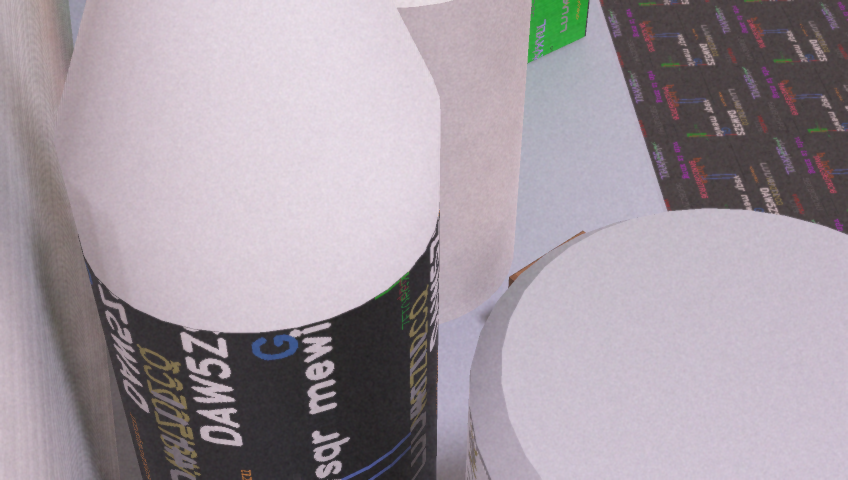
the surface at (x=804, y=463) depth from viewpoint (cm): 14
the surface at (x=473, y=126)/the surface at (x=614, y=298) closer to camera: surface at (x=614, y=298)
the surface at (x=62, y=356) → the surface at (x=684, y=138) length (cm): 173
